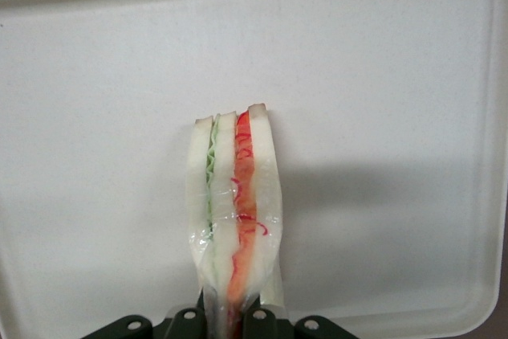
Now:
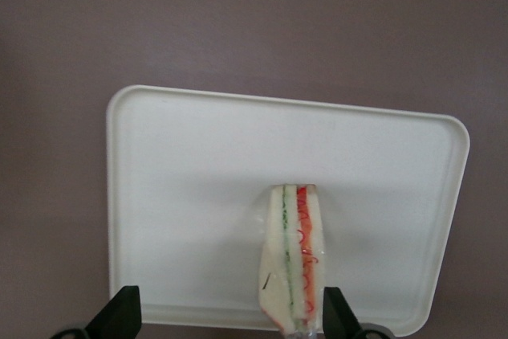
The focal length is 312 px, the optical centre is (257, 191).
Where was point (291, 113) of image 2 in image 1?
[206, 4]
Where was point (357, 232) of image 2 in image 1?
[356, 181]
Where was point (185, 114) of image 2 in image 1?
[40, 40]
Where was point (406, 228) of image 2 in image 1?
[435, 161]
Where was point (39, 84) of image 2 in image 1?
out of view
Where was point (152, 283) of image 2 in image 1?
[65, 312]
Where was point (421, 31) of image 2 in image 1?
out of view
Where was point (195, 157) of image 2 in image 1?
[74, 107]
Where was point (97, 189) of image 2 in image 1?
out of view
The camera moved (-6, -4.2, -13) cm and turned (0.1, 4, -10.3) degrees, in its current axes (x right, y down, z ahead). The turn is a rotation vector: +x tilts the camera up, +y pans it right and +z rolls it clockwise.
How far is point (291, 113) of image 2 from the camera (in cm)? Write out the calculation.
In image 1: (206, 4)
Lens distortion: small
Corrected for the turn = (206, 4) rotated by (-0.1, -4, 10.3) degrees = (218, -5)
Parallax in y = -5 - 113 = -118 px
Pixels from centre = -5 - 191 = -196 px
Depth = (focal length * move down - pixels from centre * move ahead) / parallax = (312 * (-4.2) - (-196) * (-13)) / (-118) = (-1310.4 - 2548) / (-118) = -3858.4 / (-118) = 32.7 cm
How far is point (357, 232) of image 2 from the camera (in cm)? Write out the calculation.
In image 1: (356, 181)
Lens distortion: small
Corrected for the turn = (356, 181) rotated by (-0.1, -4, 10.3) degrees = (333, 197)
Parallax in y = 197 - 232 = -35 px
Pixels from centre = 197 - 191 = 6 px
Depth = (focal length * move down - pixels from centre * move ahead) / parallax = (312 * (-4.2) - 6 * (-13)) / (-35) = (-1310.4 - (-78)) / (-35) = -1232.4 / (-35) = 35.2 cm
